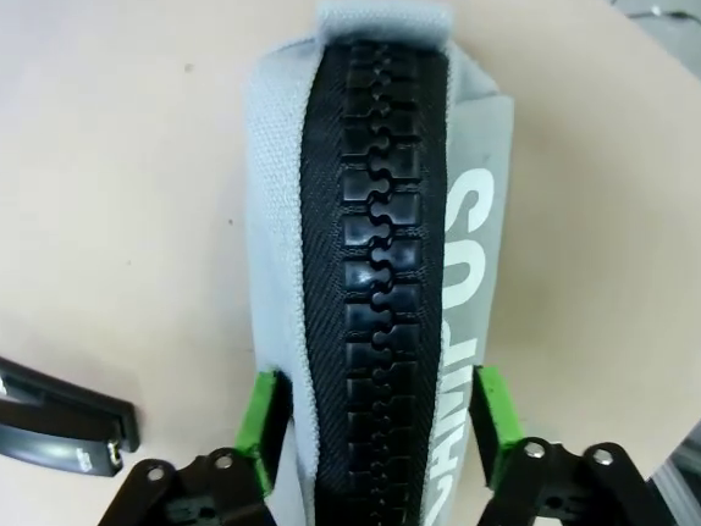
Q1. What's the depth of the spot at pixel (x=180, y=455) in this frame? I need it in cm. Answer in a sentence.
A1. It's 21.5 cm away.

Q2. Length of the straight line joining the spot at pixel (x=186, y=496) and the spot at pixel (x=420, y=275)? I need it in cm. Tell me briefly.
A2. 7.2 cm

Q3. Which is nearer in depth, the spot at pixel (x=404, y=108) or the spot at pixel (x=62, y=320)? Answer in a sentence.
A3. It looks like the spot at pixel (x=404, y=108) is nearer.

